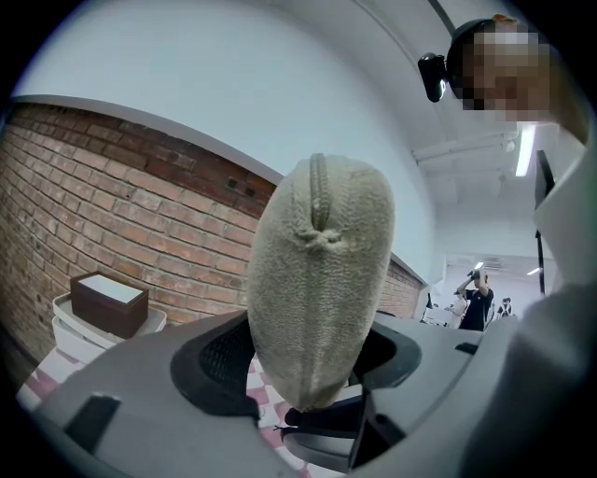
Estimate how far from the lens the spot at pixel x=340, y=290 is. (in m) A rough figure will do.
0.06
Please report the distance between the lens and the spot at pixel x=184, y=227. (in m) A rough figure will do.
0.40
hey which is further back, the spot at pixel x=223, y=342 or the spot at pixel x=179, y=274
spot at pixel x=179, y=274
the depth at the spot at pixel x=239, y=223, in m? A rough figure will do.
0.50
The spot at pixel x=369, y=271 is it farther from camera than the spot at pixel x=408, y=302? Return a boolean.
false
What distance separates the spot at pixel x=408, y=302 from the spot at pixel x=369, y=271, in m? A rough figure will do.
2.38
